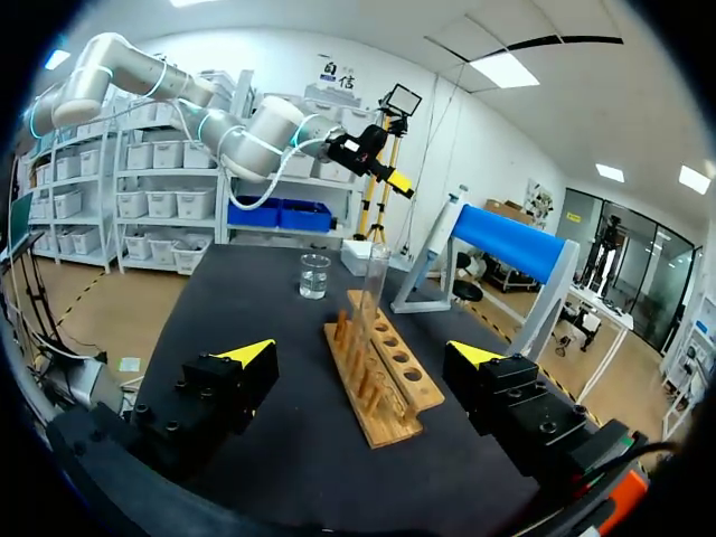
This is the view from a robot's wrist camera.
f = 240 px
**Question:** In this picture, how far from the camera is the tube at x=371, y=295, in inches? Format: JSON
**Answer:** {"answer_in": 9.7}

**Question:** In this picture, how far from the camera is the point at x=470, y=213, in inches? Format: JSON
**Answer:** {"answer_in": 16.1}

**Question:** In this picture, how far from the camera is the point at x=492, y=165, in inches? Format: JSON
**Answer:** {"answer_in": 115.7}

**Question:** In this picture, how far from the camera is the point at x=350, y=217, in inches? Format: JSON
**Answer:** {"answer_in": 94.7}

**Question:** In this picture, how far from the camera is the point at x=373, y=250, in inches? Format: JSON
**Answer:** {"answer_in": 9.2}

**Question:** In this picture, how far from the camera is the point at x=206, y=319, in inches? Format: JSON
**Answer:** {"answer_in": 14.0}

